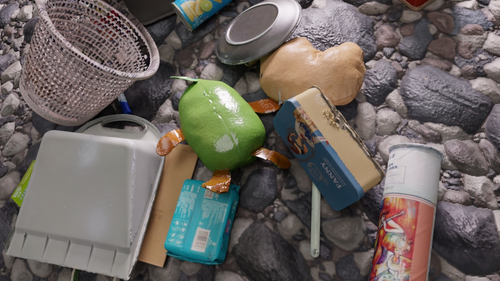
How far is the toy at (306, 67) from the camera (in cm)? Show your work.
Endpoints: (260, 67), (365, 74)
True span ≈ 18.0 cm
Apparent span = sqrt((365 - 260)^2 + (74 - 67)^2) = 105 px
Focal length ≈ 400 px
Depth = focal length * true span / apparent span = 400 * 18.0 / 105 = 68.6 cm
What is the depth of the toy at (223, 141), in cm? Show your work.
Endpoints: (158, 154), (284, 155)
True span ≈ 20.9 cm
Apparent span = sqrt((284 - 158)^2 + (155 - 154)^2) = 126 px
Depth = focal length * true span / apparent span = 400 * 20.9 / 126 = 66.3 cm
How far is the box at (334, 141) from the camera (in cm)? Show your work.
Endpoints: (292, 97), (362, 197)
True span ≈ 17.7 cm
Apparent span = sqrt((362 - 292)^2 + (197 - 97)^2) = 122 px
Depth = focal length * true span / apparent span = 400 * 17.7 / 122 = 58.0 cm
